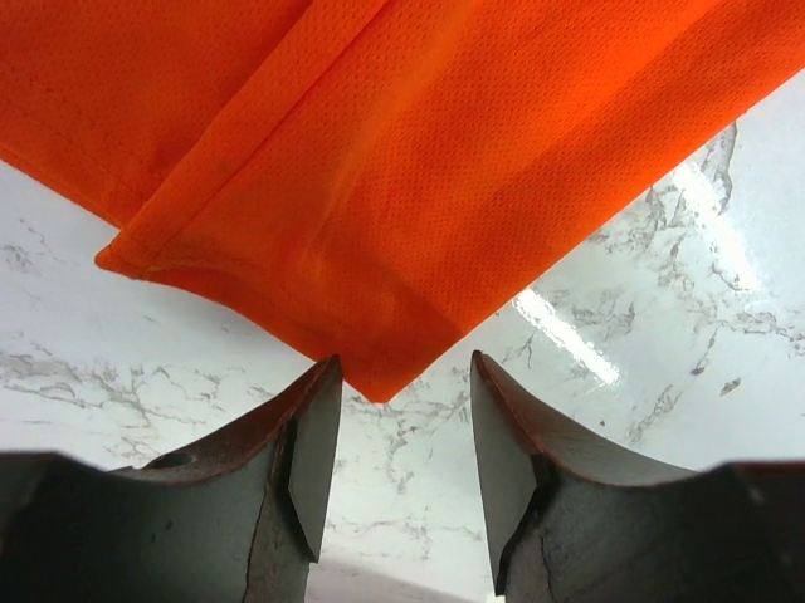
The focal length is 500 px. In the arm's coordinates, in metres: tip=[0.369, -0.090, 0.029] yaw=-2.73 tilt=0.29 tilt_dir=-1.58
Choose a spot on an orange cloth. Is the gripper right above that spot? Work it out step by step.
Orange cloth: at (354, 172)
Spot straight below the gripper: (403, 362)
Offset right in the image ≈ -0.011 m
Offset up in the image ≈ 0.060 m
Image right, in the arm's axes = (cos(yaw), sin(yaw)) = (cos(-2.73), sin(-2.73)) = (-0.916, -0.400)
Image up, in the arm's axes = (-sin(yaw), cos(yaw)) = (0.400, -0.916)
Move = offset right × image right + offset up × image up = -0.011 × (-0.916, -0.400) + 0.060 × (0.400, -0.916) = (0.034, -0.051) m
New position = tip + move = (0.369, -0.090) + (0.034, -0.051) = (0.403, -0.141) m
Length of the move = √(0.034² + (-0.051)²) = 0.061 m
Lined up (within 0.02 m)? 0.061 ≥ 0.02, so no
